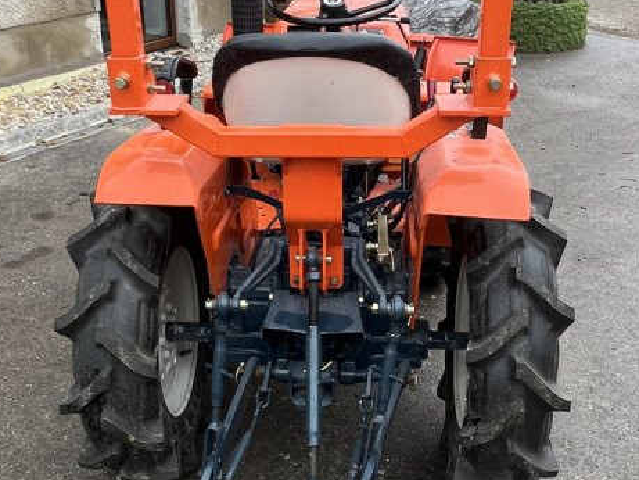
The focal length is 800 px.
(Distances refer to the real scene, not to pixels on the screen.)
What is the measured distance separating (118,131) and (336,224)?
4.50 m

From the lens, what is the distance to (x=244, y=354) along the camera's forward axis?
227 cm

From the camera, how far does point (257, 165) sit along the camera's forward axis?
3.24 metres

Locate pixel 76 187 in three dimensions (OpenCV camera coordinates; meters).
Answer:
(-1.54, -0.33, 5.09)

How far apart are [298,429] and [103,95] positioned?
4720 millimetres

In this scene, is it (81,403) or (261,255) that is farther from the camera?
(261,255)

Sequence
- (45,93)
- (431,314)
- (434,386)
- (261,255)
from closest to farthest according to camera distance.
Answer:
(261,255), (434,386), (431,314), (45,93)

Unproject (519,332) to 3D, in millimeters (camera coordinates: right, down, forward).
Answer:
(515, 239, 2061)

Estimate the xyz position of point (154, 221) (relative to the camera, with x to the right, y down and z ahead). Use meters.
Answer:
(-0.48, -0.05, 2.32)

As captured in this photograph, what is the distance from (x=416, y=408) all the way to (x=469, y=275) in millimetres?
894

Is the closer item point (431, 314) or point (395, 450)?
point (395, 450)

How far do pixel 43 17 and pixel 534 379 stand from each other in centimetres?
604

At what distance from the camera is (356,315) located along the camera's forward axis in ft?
7.21

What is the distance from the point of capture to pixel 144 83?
2.10m

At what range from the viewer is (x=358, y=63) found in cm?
208

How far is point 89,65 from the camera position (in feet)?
23.8

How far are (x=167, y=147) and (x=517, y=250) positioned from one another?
3.41 feet

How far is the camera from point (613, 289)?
3.96 m

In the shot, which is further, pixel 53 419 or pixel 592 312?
pixel 592 312

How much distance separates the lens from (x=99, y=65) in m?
7.26

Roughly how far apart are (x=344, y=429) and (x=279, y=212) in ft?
2.70

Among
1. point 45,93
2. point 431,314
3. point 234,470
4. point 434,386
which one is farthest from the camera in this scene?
point 45,93

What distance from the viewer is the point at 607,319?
367 centimetres
